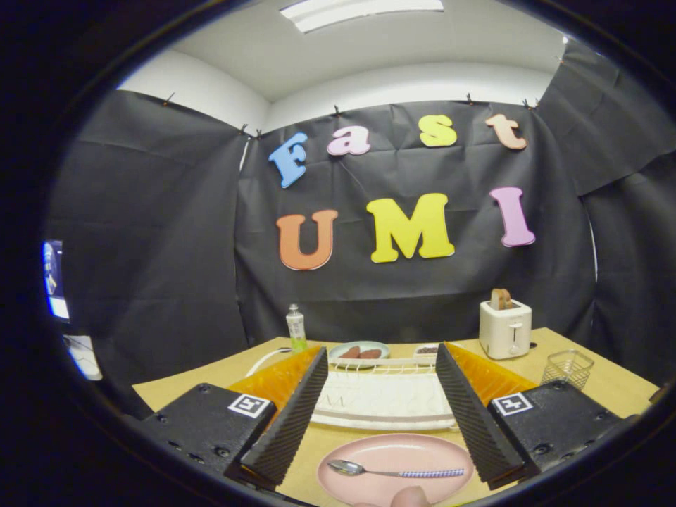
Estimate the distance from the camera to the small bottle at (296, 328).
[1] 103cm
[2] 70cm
[2]
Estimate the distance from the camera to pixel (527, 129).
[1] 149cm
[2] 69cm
[2]
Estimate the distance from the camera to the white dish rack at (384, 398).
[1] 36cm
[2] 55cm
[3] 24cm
[1]
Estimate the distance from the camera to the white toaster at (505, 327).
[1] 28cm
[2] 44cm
[2]
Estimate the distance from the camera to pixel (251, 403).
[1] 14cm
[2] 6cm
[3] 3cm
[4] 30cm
[2]
